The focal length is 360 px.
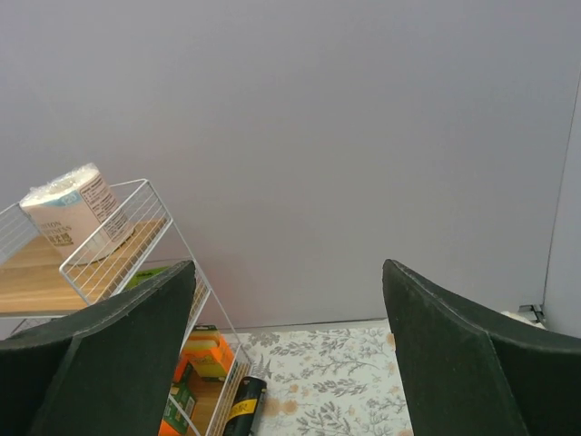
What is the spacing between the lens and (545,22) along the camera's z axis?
0.44m

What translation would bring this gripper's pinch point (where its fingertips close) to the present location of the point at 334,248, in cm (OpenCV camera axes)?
(8.8, 3.3, 56.1)

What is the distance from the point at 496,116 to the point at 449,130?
0.06 metres

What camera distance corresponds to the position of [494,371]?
0.07 metres

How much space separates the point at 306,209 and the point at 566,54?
43.4 centimetres

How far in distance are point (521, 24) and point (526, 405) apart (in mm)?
543

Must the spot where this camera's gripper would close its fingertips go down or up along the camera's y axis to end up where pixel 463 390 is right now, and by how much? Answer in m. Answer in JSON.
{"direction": "down", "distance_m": 0.019}

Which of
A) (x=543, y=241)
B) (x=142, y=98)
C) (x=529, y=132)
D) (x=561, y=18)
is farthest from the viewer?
(x=543, y=241)

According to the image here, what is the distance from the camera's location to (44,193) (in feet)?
1.60

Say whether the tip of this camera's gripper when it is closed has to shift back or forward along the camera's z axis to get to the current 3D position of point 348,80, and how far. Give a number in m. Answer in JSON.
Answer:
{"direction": "forward", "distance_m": 0.372}

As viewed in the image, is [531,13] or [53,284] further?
[53,284]

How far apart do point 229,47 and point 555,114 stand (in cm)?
47.8

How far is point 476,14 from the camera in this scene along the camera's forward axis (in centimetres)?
45.0

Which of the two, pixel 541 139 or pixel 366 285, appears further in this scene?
pixel 366 285

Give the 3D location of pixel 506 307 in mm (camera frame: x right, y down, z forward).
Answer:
(437, 173, 716)

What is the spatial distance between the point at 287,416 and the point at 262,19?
67.8 cm

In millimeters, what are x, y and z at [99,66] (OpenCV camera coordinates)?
(-308, -249, 567)

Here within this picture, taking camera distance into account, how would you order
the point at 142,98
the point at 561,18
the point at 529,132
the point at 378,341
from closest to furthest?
the point at 561,18, the point at 529,132, the point at 142,98, the point at 378,341

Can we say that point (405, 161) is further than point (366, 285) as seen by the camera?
No

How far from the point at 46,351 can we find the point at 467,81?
568 millimetres

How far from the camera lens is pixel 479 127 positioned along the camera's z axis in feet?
1.74

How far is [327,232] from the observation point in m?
0.69

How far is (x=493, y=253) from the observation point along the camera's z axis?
658 mm

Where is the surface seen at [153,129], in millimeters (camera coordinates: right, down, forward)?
(-238, -161, 617)

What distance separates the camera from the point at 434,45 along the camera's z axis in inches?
18.83

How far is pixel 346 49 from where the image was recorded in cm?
49.7

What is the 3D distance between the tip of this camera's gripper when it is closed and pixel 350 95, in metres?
0.45
